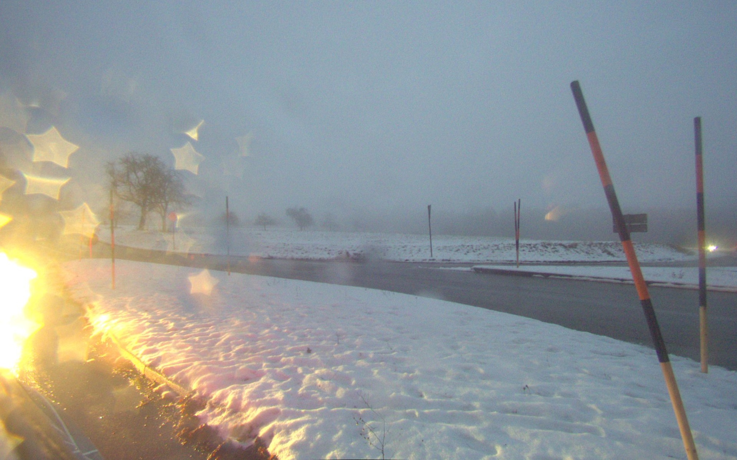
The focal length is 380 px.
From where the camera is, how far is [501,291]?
29.1 feet

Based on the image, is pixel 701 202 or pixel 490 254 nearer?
pixel 701 202

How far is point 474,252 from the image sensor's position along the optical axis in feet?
76.2

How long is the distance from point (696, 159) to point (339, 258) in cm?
1727

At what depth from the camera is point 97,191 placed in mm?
45773

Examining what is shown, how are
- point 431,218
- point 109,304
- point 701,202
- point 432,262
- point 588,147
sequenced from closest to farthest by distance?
point 588,147 < point 701,202 < point 109,304 < point 432,262 < point 431,218

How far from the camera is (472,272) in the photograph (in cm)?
1321

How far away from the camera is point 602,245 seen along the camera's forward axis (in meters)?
31.9

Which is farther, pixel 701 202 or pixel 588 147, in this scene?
pixel 701 202

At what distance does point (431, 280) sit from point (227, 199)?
6.22m

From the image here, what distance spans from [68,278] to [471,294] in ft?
38.3

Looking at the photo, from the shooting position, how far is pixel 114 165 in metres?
46.5

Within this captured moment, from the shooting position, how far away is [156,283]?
31.2ft

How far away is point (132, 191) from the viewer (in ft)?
131

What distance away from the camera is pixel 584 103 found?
2214mm

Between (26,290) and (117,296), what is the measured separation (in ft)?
13.6

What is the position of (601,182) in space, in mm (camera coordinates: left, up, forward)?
(-1381, 262, 2216)

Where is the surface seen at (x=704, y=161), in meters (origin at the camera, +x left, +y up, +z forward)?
(-2.97, 0.57, 3.33)

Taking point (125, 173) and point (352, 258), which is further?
point (125, 173)

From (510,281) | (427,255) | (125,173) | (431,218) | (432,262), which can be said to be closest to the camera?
(510,281)

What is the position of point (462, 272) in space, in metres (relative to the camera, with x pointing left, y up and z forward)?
(-3.47, -1.48, 13.30)

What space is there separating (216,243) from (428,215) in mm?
17280

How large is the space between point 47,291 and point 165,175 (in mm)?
34263
